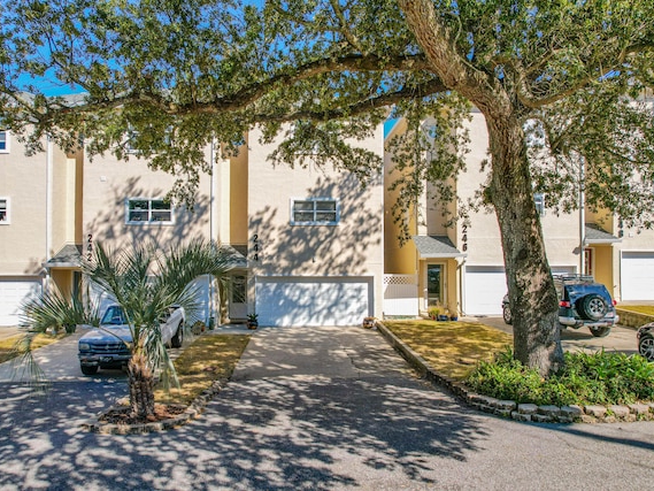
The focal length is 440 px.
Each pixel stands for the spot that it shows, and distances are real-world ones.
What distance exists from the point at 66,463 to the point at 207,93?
684 centimetres

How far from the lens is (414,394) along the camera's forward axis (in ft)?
26.5

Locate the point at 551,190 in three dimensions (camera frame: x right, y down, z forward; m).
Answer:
(5.21, -1.29, 10.41)

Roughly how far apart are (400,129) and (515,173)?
12885 mm

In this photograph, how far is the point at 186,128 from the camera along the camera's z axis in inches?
397

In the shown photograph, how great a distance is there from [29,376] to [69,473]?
5.78 metres

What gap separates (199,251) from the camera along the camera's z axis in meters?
7.21

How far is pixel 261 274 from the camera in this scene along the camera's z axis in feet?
54.1

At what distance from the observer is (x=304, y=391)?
8.31 meters

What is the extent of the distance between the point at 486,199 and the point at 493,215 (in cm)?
871

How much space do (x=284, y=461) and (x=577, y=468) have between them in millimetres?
3318

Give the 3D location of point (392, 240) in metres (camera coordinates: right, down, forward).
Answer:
(3.10, -0.22, 20.95)

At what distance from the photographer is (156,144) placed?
390 inches

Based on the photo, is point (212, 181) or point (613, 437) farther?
point (212, 181)

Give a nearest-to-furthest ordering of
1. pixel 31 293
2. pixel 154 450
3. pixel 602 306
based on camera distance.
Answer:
pixel 154 450
pixel 602 306
pixel 31 293

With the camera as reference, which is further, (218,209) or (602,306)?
(218,209)

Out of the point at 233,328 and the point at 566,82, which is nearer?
the point at 566,82

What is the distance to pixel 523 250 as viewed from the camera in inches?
313

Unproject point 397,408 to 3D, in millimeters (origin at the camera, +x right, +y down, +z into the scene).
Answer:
(1148, 2688, 7257)

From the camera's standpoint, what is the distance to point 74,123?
9.32m

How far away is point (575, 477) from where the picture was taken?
4802mm

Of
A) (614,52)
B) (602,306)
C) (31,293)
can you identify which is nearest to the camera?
(614,52)

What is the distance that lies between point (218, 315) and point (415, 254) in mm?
8172
